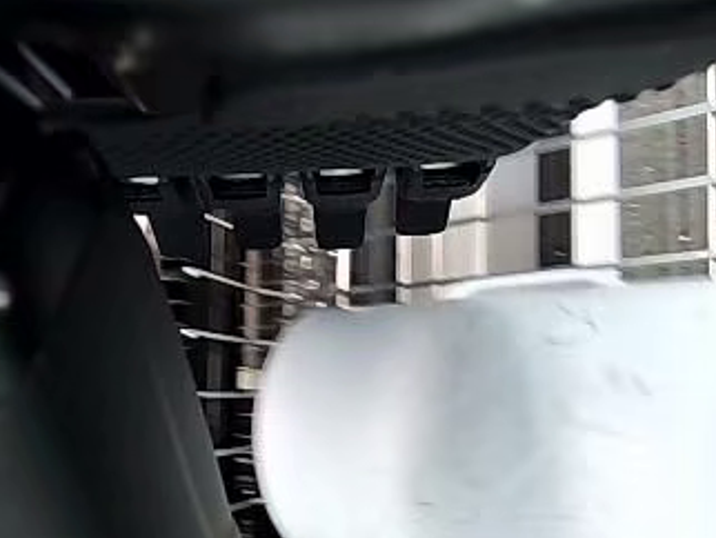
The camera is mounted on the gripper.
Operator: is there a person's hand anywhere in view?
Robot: no, none visible
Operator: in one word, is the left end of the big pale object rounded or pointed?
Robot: rounded
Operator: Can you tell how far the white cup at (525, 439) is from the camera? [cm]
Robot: around 14.6 centimetres
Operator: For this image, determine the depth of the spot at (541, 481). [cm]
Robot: around 14.4 centimetres
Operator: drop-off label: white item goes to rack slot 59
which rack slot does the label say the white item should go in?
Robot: slot 59
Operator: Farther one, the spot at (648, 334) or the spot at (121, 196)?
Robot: the spot at (648, 334)
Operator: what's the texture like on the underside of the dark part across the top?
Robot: bumpy, ridged texture
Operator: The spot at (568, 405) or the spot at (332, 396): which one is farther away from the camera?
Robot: the spot at (332, 396)
